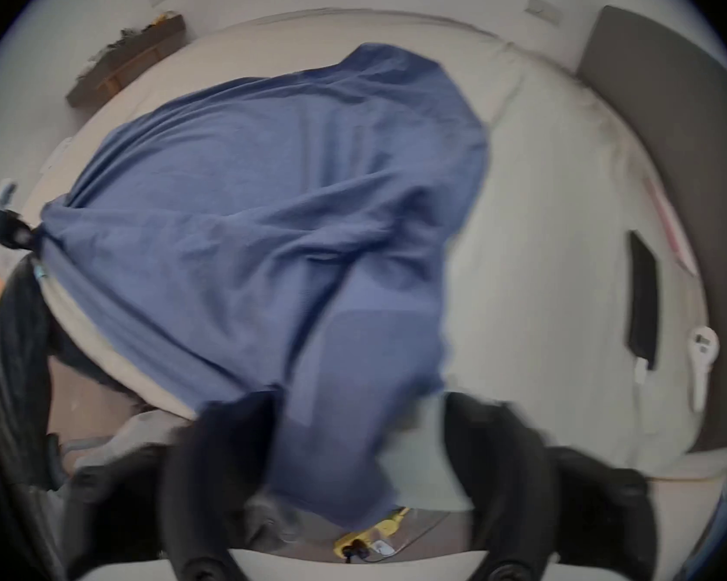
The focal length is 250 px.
Measured from the camera, pixel (530,143) is 218 millimetres away.
Going straight from pixel (559,423) to pixel (530,143) covers 296 millimetres.
Of pixel (415,141) and pixel (559,423), the one sitting further away is pixel (415,141).
Between pixel (475,141) and pixel (331,100), the one that lies farther from the camera is pixel (331,100).
Pixel (367,121) sits 267 millimetres from the camera.
The segment joining pixel (331,100) and pixel (415,141) has a length of 145 millimetres.
Pixel (308,202) and pixel (475,141) sit about 208 millimetres from each other.
